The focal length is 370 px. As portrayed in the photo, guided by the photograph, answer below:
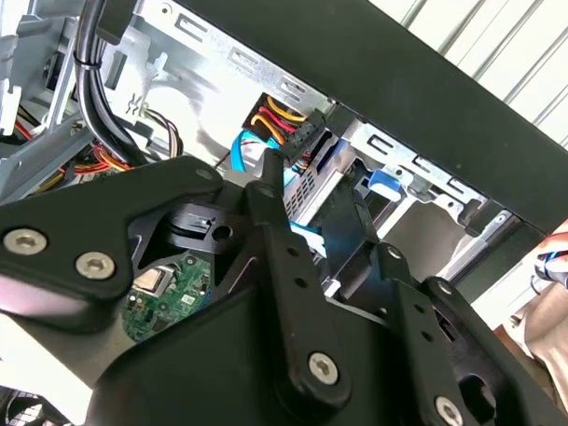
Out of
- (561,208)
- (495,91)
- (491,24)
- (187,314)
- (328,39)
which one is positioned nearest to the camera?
(328,39)

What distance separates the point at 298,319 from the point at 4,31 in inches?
5.96

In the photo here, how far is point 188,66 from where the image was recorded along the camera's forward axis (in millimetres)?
302

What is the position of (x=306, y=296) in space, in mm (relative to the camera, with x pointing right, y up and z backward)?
(5, -18, -78)

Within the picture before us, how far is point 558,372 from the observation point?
0.49m

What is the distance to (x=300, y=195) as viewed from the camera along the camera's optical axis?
235mm

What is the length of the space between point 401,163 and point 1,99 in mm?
171

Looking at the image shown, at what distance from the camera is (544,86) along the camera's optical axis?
323 millimetres

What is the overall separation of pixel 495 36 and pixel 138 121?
0.31 metres

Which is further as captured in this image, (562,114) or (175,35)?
(562,114)

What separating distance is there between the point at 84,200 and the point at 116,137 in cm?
16.3

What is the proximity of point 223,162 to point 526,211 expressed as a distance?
24.8 centimetres

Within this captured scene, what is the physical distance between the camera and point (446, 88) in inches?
5.80

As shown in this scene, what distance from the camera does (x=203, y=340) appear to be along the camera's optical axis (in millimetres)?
66

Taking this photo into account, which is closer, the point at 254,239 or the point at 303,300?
the point at 303,300

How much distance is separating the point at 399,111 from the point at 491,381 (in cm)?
10.3

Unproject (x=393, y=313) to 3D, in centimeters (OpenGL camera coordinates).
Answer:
(2.7, -2.5, -9.2)

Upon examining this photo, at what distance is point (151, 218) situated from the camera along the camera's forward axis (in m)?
0.09

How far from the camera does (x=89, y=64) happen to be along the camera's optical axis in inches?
6.75

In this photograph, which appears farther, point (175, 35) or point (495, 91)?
point (495, 91)

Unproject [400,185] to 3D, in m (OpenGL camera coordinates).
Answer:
(0.062, 0.014, -0.195)

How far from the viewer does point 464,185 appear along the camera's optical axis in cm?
17.6

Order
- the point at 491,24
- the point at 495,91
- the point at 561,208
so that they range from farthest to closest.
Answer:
the point at 495,91, the point at 491,24, the point at 561,208
